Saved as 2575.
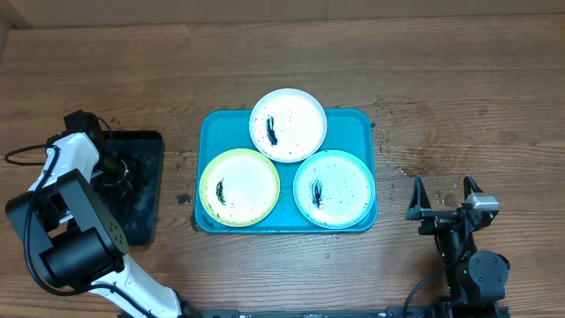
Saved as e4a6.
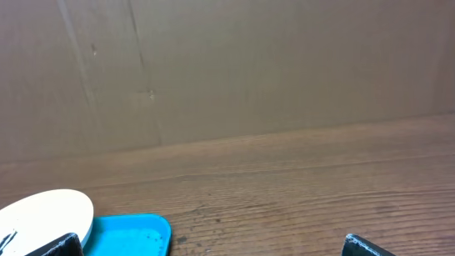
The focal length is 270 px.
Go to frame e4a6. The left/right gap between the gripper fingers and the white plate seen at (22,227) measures 11.1 in left.
